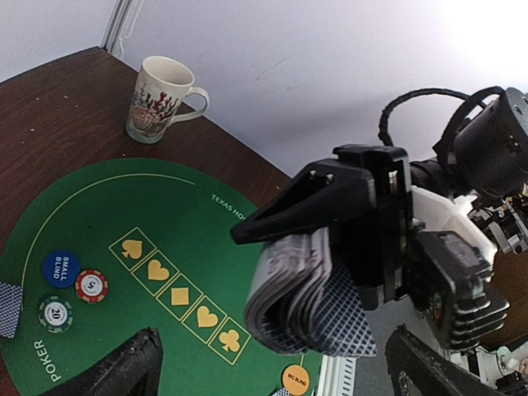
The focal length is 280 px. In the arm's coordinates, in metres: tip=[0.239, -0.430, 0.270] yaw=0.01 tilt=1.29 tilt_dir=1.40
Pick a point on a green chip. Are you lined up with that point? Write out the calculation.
Green chip: pixel (55, 313)
Spot straight below the gripper: (151, 391)
Gap right in the image ≈ -0.127 m
Gap up in the image ≈ 0.044 m
Image right, in the arm's axes = (cos(yaw), sin(yaw)) = (cos(0.01), sin(0.01)) = (1.000, 0.010)
Image up, in the arm's axes = (-sin(yaw), cos(yaw)) = (-0.010, 1.000)
Move = gap right · image right + gap up · image up = -0.127 · (1.000, 0.010) + 0.044 · (-0.010, 1.000) = (-0.127, 0.043) m
Goal = tip + move = (0.239, -0.430) + (-0.127, 0.043) = (0.112, -0.387) m
Length of the move = √((-0.127)² + 0.043²) = 0.134 m
Lined up (within 0.02 m)? 0.134 ≥ 0.02, so no
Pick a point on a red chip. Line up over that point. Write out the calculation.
Red chip: pixel (91, 284)
Spot straight below the gripper: (151, 391)
Gap right in the image ≈ -0.101 m
Gap up in the image ≈ 0.097 m
Image right, in the arm's axes = (cos(yaw), sin(yaw)) = (cos(0.01), sin(0.01)) = (1.000, 0.010)
Image up, in the arm's axes = (-sin(yaw), cos(yaw)) = (-0.010, 1.000)
Move = gap right · image right + gap up · image up = -0.101 · (1.000, 0.010) + 0.097 · (-0.010, 1.000) = (-0.102, 0.096) m
Goal = tip + move = (0.239, -0.430) + (-0.102, 0.096) = (0.137, -0.334) m
Length of the move = √((-0.102)² + 0.096²) = 0.140 m
Lined up before moving (within 0.02 m)? 0.140 ≥ 0.02, so no
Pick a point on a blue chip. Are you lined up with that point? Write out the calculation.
Blue chip: pixel (61, 267)
Spot straight below the gripper: (151, 391)
Gap right in the image ≈ -0.145 m
Gap up in the image ≈ 0.102 m
Image right, in the arm's axes = (cos(yaw), sin(yaw)) = (cos(0.01), sin(0.01)) = (1.000, 0.010)
Image up, in the arm's axes = (-sin(yaw), cos(yaw)) = (-0.010, 1.000)
Move = gap right · image right + gap up · image up = -0.145 · (1.000, 0.010) + 0.102 · (-0.010, 1.000) = (-0.146, 0.101) m
Goal = tip + move = (0.239, -0.430) + (-0.146, 0.101) = (0.093, -0.329) m
Length of the move = √((-0.146)² + 0.101²) = 0.178 m
Lined up (within 0.02 m)? 0.178 ≥ 0.02, so no
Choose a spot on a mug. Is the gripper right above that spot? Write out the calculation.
Mug: pixel (171, 91)
Spot straight below the gripper: (151, 391)
Gap right in the image ≈ -0.118 m, after correcting for the viewing angle (in raw pixels, the point is right of the landing spot)
Gap up in the image ≈ 0.365 m
Image right, in the arm's axes = (cos(yaw), sin(yaw)) = (cos(0.01), sin(0.01)) = (1.000, 0.010)
Image up, in the arm's axes = (-sin(yaw), cos(yaw)) = (-0.010, 1.000)
Move = gap right · image right + gap up · image up = -0.118 · (1.000, 0.010) + 0.365 · (-0.010, 1.000) = (-0.122, 0.364) m
Goal = tip + move = (0.239, -0.430) + (-0.122, 0.364) = (0.117, -0.066) m
Length of the move = √((-0.122)² + 0.364²) = 0.384 m
Lined up (within 0.02 m)? 0.384 ≥ 0.02, so no
